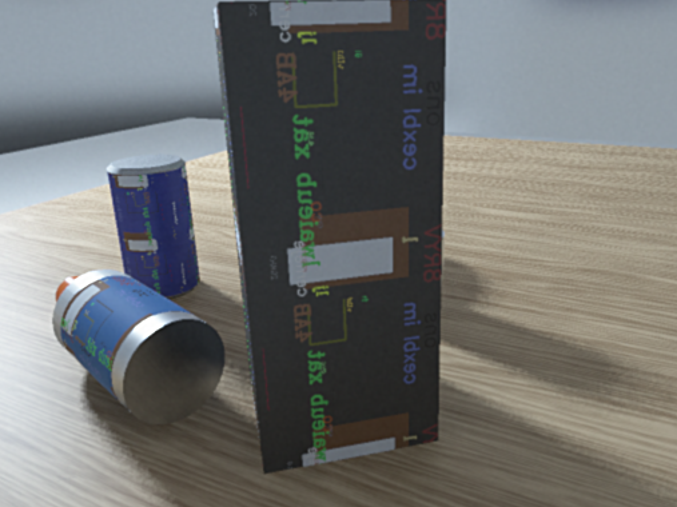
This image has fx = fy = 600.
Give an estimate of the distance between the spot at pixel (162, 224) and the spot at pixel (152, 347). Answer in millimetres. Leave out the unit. 190
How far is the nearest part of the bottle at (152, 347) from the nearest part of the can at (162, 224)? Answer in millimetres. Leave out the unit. 47
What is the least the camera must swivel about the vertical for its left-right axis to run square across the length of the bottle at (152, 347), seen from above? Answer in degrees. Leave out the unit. 42
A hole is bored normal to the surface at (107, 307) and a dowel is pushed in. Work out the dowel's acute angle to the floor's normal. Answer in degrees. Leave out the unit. 26
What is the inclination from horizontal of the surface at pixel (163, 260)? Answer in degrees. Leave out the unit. 90
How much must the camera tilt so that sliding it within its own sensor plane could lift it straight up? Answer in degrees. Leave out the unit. 21
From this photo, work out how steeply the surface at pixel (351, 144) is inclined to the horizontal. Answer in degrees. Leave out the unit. 90
